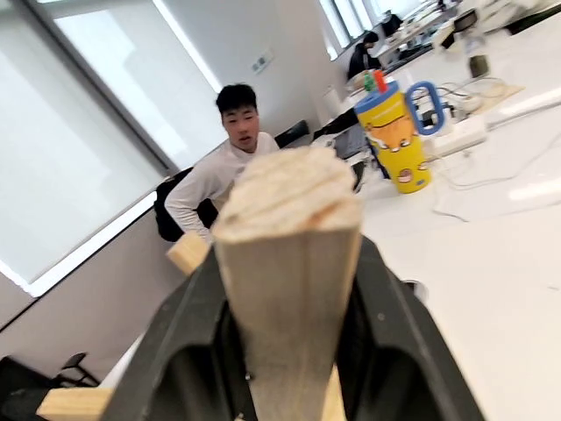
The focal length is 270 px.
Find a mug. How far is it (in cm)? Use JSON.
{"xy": [387, 114], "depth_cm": 46.9}
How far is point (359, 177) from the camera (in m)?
0.740
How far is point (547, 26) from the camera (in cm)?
79.6
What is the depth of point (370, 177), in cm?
71.2
